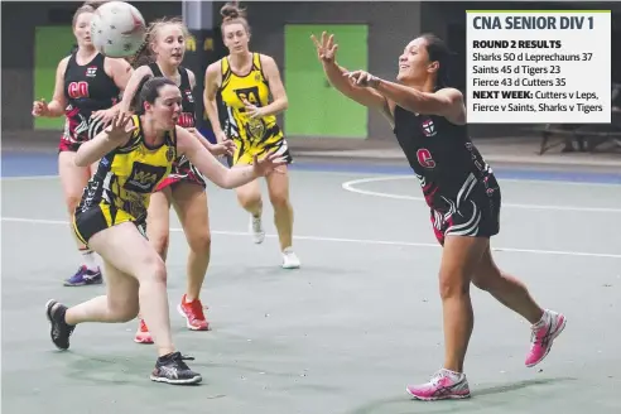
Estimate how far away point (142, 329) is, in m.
14.52
